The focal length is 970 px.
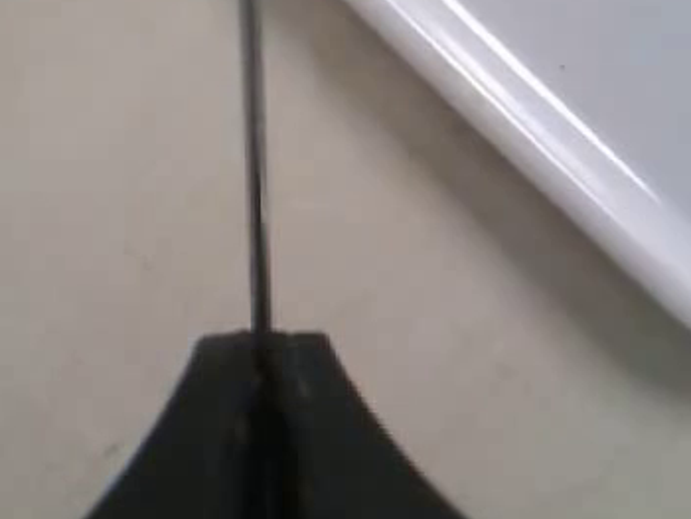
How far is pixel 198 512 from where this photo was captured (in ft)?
0.264

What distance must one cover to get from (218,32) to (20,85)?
46mm

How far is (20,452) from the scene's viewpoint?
21.1 cm

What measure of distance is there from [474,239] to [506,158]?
0.062 feet

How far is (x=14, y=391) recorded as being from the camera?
0.211 metres

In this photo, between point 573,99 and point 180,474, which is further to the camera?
point 573,99

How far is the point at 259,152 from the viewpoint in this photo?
211 millimetres

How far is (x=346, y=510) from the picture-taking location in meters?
0.081

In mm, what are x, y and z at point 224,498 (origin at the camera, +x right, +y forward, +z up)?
(-10, 83, -20)

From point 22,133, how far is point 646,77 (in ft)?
0.447

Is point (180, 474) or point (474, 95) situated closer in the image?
point (180, 474)

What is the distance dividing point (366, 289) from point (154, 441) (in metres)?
0.124

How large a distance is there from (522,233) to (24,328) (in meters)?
0.110

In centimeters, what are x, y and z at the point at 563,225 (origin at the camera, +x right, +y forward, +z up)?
(4.6, 21.5, 0.8)

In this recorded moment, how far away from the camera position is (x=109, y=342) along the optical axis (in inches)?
8.32

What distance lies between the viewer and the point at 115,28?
20.9 cm

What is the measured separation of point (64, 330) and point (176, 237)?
3.2cm

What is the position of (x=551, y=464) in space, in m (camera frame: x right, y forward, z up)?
(0.042, 0.216, -0.042)

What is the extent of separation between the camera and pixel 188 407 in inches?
3.85

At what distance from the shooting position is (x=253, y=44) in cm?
21.1

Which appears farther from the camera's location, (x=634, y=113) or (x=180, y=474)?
(x=634, y=113)
